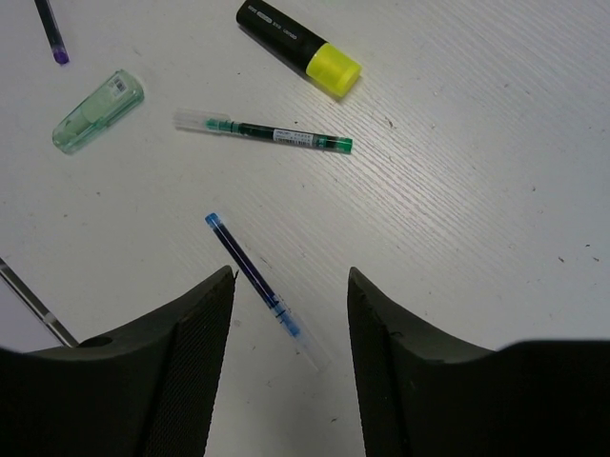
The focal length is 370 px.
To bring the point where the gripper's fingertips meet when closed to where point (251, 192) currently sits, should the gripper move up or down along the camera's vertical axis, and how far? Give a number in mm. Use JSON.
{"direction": "up", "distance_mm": 48}

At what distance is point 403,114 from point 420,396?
25.2cm

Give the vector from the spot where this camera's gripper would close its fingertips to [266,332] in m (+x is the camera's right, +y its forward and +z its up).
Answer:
(-0.023, 0.133, -0.058)

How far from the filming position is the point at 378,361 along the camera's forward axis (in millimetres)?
81

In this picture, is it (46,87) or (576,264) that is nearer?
(576,264)

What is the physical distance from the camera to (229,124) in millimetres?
285

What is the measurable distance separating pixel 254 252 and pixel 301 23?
18.1cm

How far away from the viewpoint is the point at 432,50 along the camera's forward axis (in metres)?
0.271

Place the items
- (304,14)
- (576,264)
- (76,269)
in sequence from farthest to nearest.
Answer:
(76,269) → (304,14) → (576,264)

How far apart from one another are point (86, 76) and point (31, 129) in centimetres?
6.6

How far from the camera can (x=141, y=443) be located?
0.233ft

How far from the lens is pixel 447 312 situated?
0.264 meters

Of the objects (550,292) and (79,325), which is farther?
(79,325)

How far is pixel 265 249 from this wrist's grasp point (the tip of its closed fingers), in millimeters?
137

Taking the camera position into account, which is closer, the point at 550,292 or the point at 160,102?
the point at 550,292

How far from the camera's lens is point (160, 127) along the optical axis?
0.983 feet

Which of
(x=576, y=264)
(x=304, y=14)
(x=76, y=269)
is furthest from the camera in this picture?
(x=76, y=269)

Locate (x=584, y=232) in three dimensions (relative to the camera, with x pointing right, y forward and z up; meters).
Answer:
(0.192, 0.253, 0.001)

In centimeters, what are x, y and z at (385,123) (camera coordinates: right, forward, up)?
(5.9, 27.5, 8.2)

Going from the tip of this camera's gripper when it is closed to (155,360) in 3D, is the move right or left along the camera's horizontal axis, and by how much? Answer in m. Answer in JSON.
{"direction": "left", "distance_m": 0.022}

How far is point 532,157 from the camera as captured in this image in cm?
25.9

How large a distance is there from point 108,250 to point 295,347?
171mm

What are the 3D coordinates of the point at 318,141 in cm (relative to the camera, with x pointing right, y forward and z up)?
(1.0, 27.3, 6.8)

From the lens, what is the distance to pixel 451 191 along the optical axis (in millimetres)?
266

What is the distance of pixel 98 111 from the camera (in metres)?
0.295

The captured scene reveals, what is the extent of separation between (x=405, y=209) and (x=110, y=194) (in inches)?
9.27
